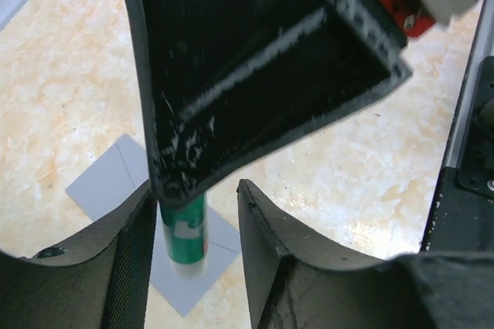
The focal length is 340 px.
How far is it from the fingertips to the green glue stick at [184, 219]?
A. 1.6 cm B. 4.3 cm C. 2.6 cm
C
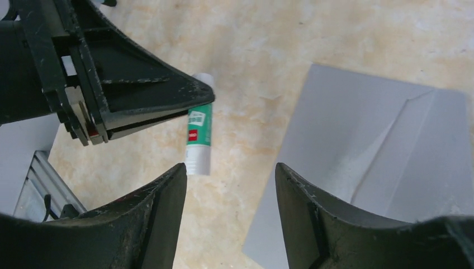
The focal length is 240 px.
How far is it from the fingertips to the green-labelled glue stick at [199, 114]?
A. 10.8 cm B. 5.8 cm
B
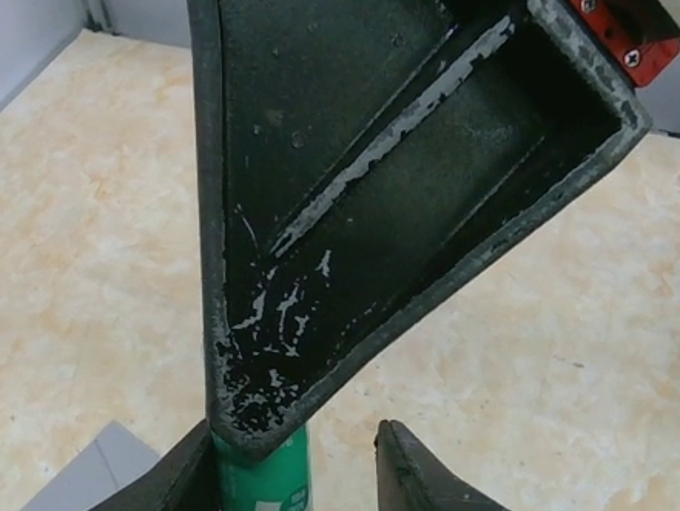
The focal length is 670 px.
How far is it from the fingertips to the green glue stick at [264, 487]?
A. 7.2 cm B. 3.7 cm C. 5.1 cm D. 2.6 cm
D
